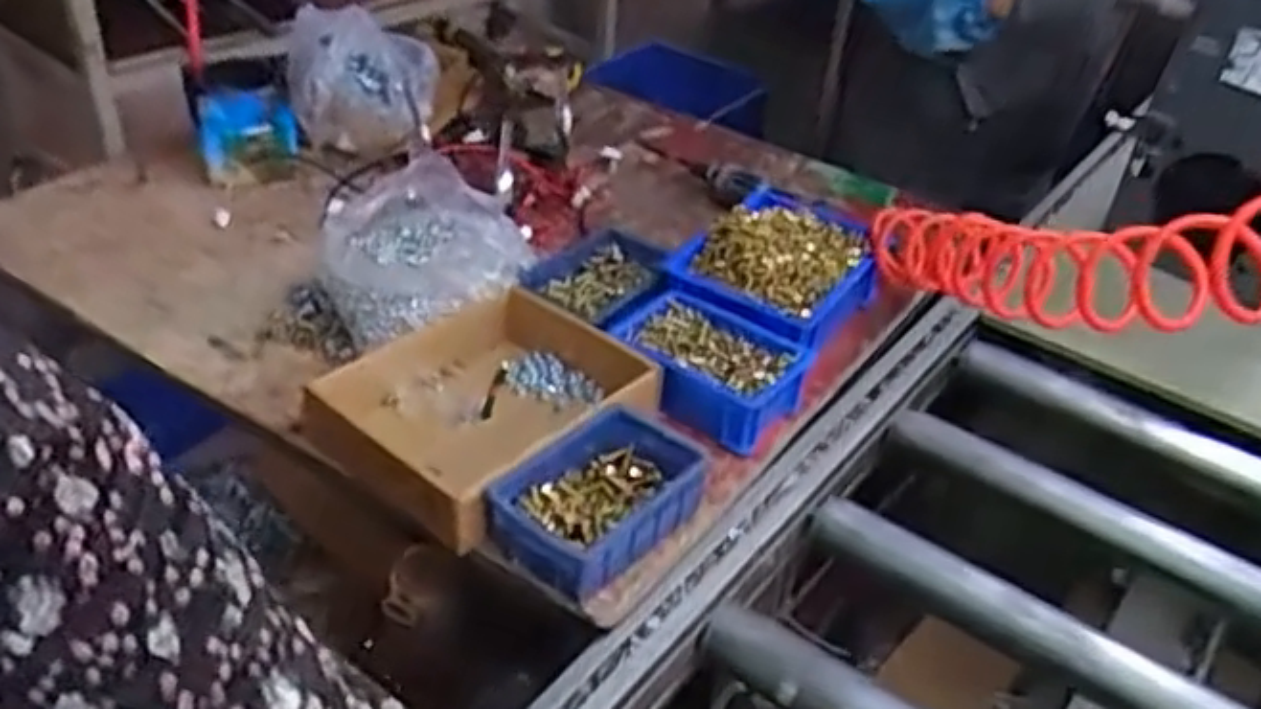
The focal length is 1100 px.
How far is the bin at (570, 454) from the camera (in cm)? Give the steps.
Edges: (516, 563), (681, 436)
True size ≈ 14.9 cm
Size in pixels = √((681 - 516)² + (563 - 436)²) = 208 px
Distance = focal length · true size / size in pixels = 1100 · 14.9 / 208 = 78.8 cm
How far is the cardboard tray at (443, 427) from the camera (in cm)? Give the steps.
Edges: (301, 432), (659, 369)
True size ≈ 28.5 cm
Size in pixels = √((659 - 301)² + (432 - 369)²) = 364 px
Distance = focal length · true size / size in pixels = 1100 · 28.5 / 364 = 86.1 cm
